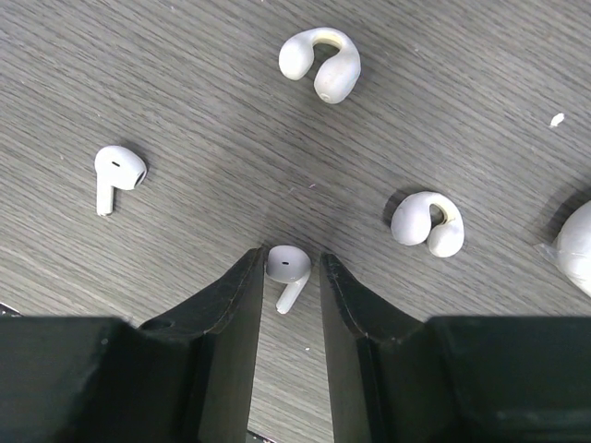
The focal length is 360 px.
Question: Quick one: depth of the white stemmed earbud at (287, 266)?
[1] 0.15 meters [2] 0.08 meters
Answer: 1

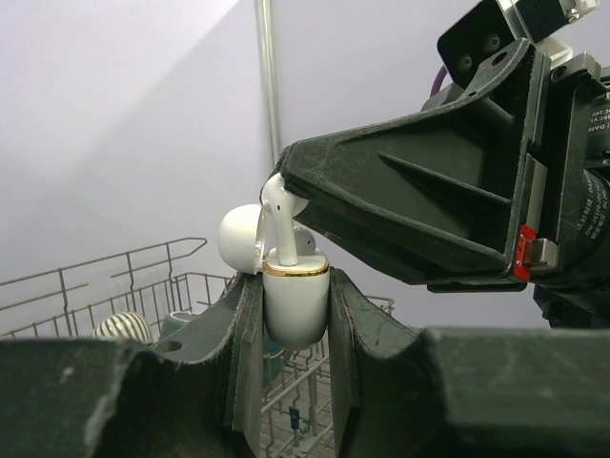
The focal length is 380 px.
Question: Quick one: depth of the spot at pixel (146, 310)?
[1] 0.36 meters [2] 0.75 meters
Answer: 2

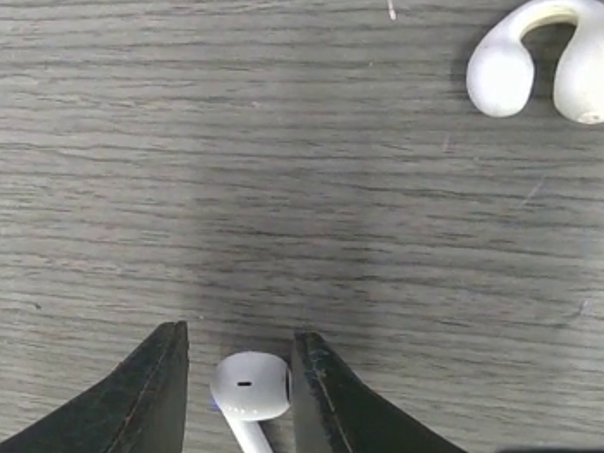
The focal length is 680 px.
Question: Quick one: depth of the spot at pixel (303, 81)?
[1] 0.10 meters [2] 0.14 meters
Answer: 2

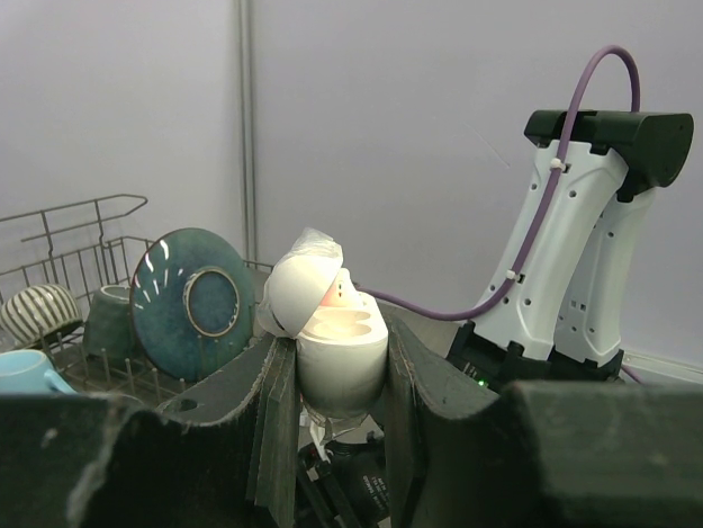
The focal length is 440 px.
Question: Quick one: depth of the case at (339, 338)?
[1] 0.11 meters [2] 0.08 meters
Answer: 1

